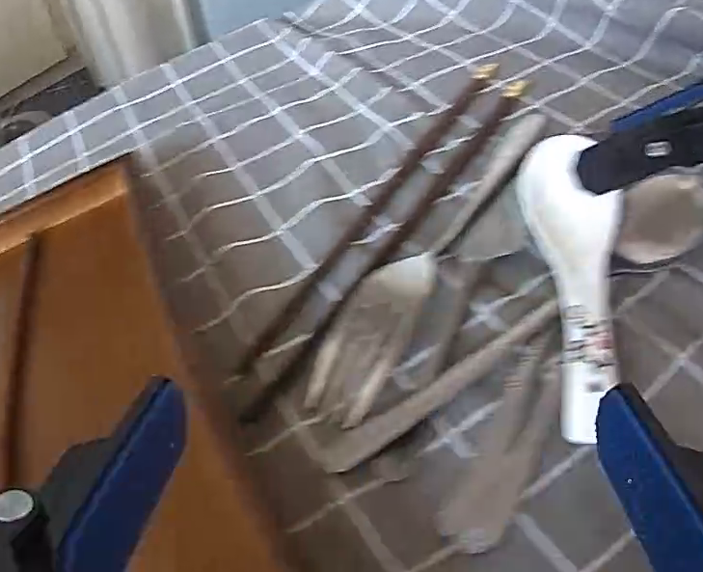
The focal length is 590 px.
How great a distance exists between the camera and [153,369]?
8.60 inches

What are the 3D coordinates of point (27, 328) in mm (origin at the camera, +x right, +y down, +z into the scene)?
(-148, 22, 243)

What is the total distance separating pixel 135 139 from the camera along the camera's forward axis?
1.155ft

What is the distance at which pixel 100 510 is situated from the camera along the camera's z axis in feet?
0.26

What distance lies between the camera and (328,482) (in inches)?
7.28

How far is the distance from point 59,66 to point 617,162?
2.15m

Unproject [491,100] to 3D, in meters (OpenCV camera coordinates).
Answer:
(0.079, -0.104, 0.318)

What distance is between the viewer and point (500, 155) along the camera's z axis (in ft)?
0.93

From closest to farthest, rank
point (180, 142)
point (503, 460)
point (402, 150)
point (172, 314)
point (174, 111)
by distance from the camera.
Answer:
point (503, 460) < point (172, 314) < point (402, 150) < point (180, 142) < point (174, 111)

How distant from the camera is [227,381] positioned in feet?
0.71

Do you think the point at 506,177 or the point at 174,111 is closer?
the point at 506,177

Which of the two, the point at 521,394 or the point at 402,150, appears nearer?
the point at 521,394

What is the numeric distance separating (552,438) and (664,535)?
0.348 feet

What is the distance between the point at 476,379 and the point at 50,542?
0.16 m

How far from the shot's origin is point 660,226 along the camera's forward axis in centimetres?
22.2

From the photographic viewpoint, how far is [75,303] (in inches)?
9.78

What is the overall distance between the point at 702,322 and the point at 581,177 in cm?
7.3

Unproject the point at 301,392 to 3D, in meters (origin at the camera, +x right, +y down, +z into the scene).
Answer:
(-0.018, 0.038, 0.210)

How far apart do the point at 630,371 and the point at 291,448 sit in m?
0.12

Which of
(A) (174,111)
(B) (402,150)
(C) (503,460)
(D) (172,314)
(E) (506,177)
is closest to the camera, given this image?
(C) (503,460)

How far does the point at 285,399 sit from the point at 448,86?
218mm

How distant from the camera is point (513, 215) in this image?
0.25 m

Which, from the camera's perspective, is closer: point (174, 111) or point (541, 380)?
point (541, 380)
